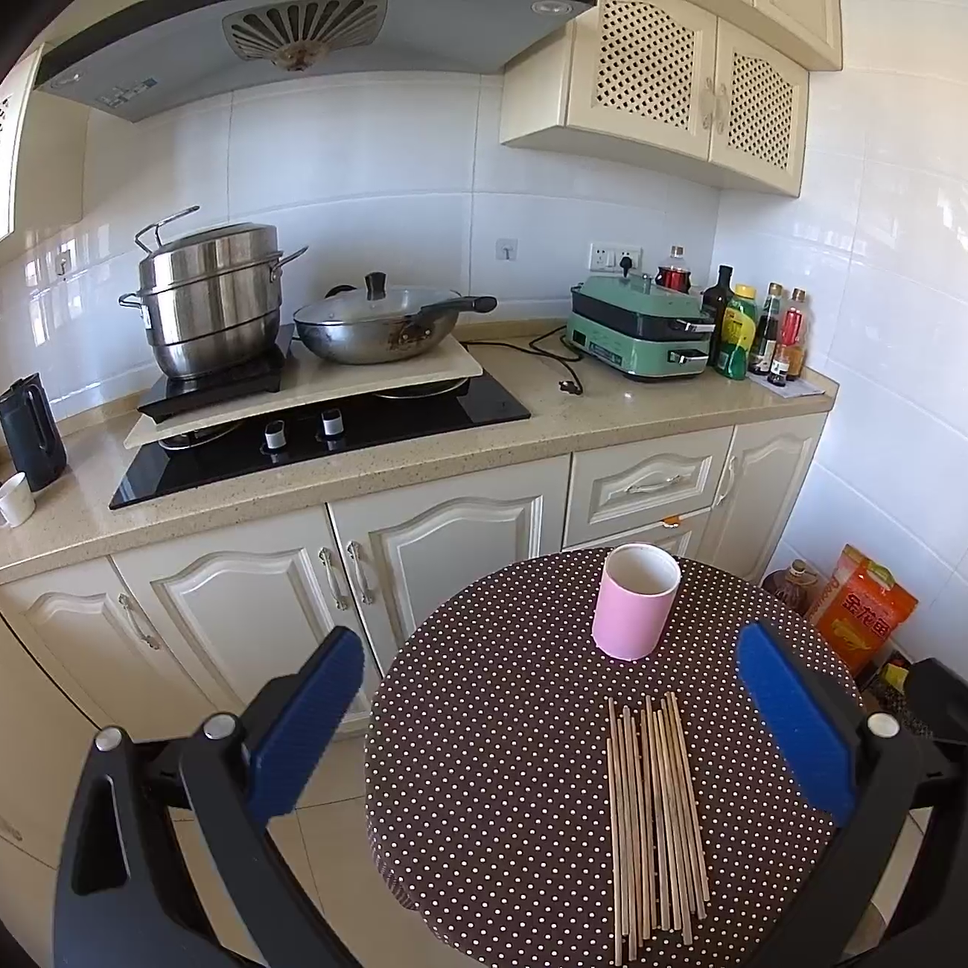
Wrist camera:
(1) Would the NumPy slice img[:, img.shape[1] // 2:] include the green electric cooker?
Solution: yes
(2) For a person standing opposite the camera and facing it, which side of the wok is the empty pink cup on from their point of view, right or left?
Solution: left
(3) Judging sizes from this photo as if everything were the same distance away, would you underestimate or overestimate the size of the empty pink cup relative to the wok?
Solution: overestimate
(4) In the camera's image, would moving the empty pink cup straight to the right head it toward the wok?
Solution: no
(5) Does `assert z(the empty pink cup) <= z(the wok)` pass, with z the distance along the camera's optical axis?
Solution: yes
